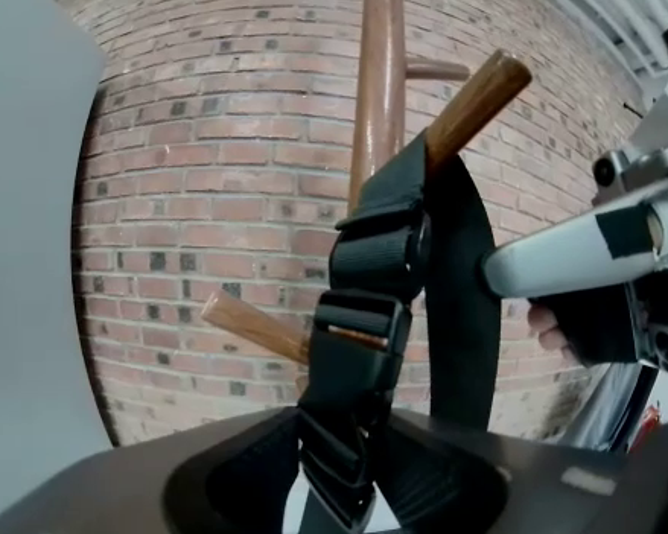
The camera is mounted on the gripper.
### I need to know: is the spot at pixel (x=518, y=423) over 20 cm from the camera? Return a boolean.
True

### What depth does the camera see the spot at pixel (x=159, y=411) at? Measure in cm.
Roughly 45.9 cm from the viewpoint.

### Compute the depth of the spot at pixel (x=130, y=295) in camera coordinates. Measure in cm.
The spot at pixel (x=130, y=295) sits about 43.7 cm away.

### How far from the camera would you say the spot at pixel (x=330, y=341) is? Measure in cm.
The spot at pixel (x=330, y=341) sits about 9.1 cm away.

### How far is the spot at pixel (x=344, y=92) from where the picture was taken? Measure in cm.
Maybe 45.4 cm.

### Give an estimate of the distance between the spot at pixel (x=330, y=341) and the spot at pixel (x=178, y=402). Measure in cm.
Just about 63.2 cm.

